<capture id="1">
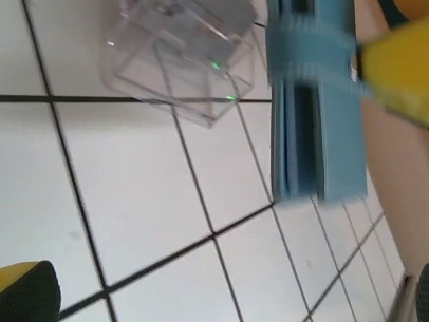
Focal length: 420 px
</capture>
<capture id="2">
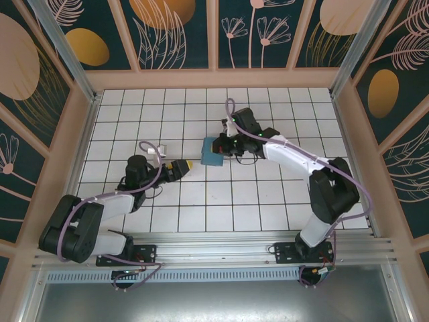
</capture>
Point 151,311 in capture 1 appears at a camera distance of 9.0 inches.
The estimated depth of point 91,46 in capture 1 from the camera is 9.8 inches.
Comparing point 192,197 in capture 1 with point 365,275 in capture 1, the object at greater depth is point 365,275 in capture 1.
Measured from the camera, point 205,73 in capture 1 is 12.7 inches away.
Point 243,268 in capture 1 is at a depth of 12.2 inches.
